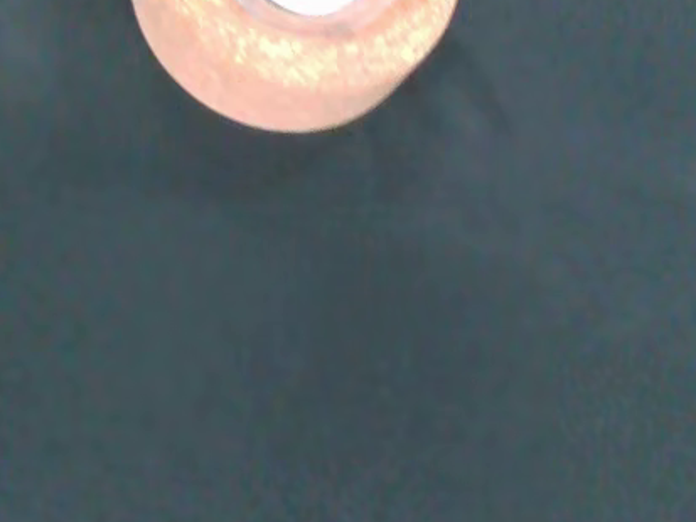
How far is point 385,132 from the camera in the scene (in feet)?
0.890

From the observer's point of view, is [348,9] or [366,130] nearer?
[348,9]

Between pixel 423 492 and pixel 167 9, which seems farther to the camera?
pixel 423 492

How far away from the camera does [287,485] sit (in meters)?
0.245

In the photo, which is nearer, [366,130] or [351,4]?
[351,4]

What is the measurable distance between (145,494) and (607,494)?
11.8 centimetres

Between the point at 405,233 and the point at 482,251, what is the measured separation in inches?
0.87

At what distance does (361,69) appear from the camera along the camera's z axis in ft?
0.805

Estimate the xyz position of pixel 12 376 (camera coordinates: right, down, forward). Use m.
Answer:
(-0.075, 0.026, 0.232)

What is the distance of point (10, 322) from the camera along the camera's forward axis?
23.4cm

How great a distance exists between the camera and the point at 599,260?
0.283 metres

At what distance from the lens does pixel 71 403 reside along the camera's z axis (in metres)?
0.235

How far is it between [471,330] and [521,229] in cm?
3.2

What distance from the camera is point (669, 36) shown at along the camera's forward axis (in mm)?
305

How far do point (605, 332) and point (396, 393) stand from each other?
0.205ft

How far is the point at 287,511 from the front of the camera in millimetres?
244

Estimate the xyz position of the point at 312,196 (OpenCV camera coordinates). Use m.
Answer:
(-0.009, -0.017, 0.262)
